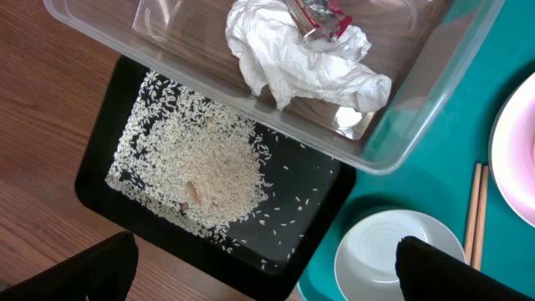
Prompt: In which direction and by how much should the end effector translate sideways to align with the pink bowl near column 512, row 155? Round it. Tell me briefly.
Response: 24 centimeters right, more or less.

Prompt: Looking at this frame, how far are the fingertips from the black tray near column 266, row 283? Round it. Answer in a sentence.
Response: Distance is 26 centimeters.

Prompt: The pink bowl near column 512, row 155 — depth? Round it. Answer in a sentence.
Response: I'd say 26 centimeters.

